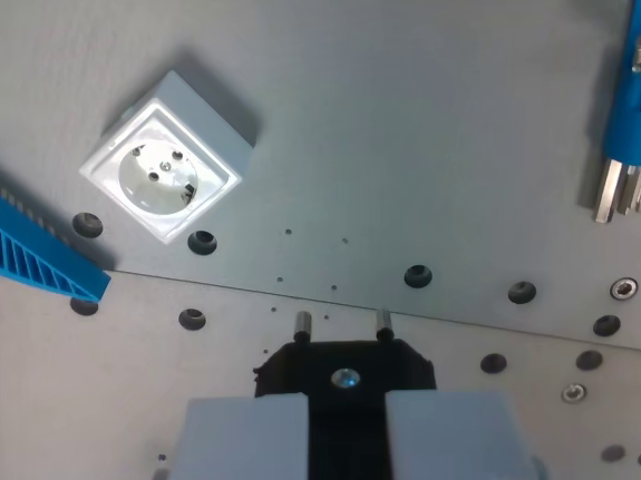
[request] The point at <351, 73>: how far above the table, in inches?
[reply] ~0.0 inches.
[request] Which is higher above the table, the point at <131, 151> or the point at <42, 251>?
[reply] The point at <131, 151>.
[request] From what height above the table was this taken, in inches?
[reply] ~14.6 inches.
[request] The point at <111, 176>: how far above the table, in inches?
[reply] ~1.9 inches.
